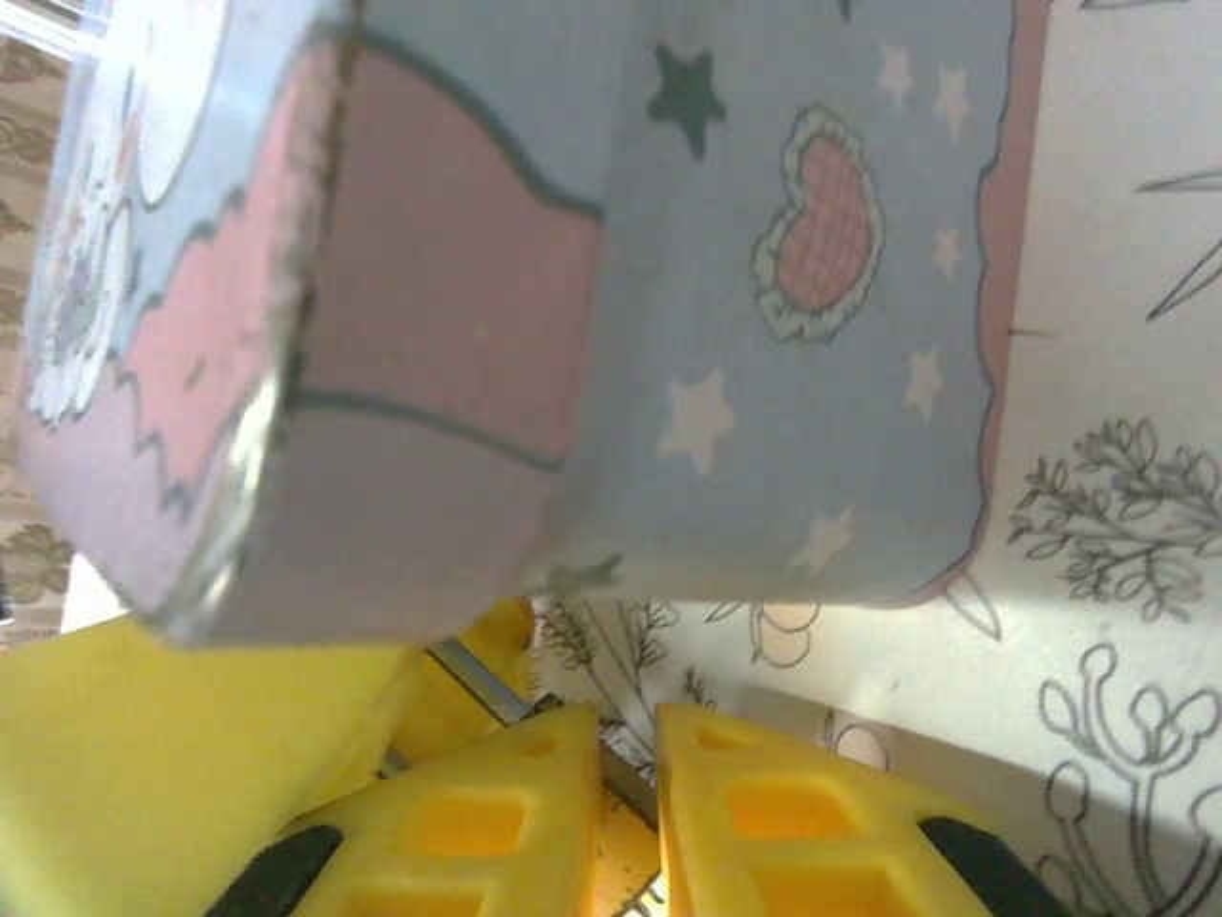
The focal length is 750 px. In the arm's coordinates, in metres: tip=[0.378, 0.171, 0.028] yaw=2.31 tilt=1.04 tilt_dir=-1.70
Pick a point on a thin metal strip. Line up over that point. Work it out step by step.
Thin metal strip: at (615, 780)
Where the gripper would land: (626, 742)
Error right in the image ~ -0.002 m
Error up in the image ~ -0.005 m
Image right, in the arm's axes = (cos(yaw), sin(yaw)) = (cos(2.31), sin(2.31)) = (-0.674, 0.739)
Image up, in the arm's axes = (-sin(yaw), cos(yaw)) = (-0.739, -0.674)
Move = error right * image right + error up * image up = -0.002 * (-0.674, 0.739) + (-0.005) * (-0.739, -0.674) = (0.005, 0.002) m
Goal = tip + move = (0.378, 0.171) + (0.005, 0.002) = (0.383, 0.173) m
Distance to move = sqrt(0.005**2 + 0.002**2) = 0.005 m
Lined up before moving (within 0.02 m)? 0.005 < 0.02, so yes
